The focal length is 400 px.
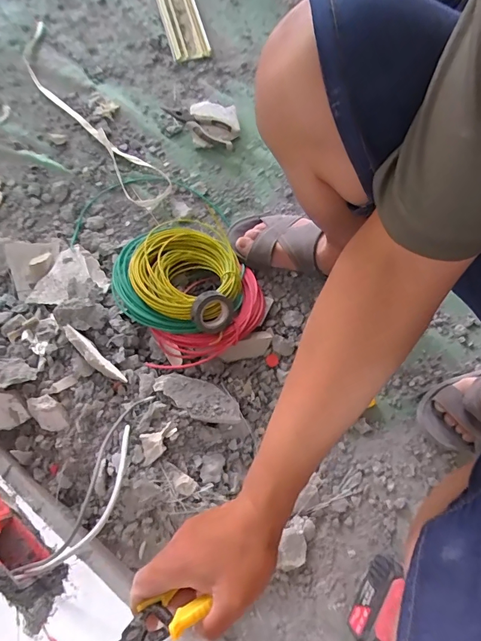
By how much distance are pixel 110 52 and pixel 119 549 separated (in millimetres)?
945

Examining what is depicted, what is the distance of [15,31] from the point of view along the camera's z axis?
0.837 m

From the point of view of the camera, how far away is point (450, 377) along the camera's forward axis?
0.670 metres

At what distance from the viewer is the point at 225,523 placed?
33.0 centimetres

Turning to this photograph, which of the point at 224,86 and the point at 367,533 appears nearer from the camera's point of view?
the point at 367,533

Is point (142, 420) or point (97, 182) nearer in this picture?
point (142, 420)

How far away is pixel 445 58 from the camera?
23.8 cm

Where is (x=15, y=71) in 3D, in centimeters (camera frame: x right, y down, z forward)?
(-46.2, -51.3, 82.1)

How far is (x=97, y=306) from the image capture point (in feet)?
2.008

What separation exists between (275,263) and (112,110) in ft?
1.548

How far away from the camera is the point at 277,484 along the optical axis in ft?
1.085

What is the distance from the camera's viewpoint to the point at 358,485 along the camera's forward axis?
618 mm

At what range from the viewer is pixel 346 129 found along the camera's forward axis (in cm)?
26.4

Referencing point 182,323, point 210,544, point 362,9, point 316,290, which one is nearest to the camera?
point 362,9

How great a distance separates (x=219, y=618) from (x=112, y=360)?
0.382 m

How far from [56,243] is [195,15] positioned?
64.7 centimetres

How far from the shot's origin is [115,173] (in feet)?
2.497

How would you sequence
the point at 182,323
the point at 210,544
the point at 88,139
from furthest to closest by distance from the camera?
the point at 88,139 > the point at 182,323 > the point at 210,544

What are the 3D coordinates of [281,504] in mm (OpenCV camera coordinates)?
(34, 153, 332)

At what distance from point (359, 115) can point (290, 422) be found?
0.752 feet

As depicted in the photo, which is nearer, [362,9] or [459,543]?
[362,9]

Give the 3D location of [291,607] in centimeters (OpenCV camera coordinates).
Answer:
(7.3, 40.7, 56.7)

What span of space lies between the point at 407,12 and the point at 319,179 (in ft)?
0.380
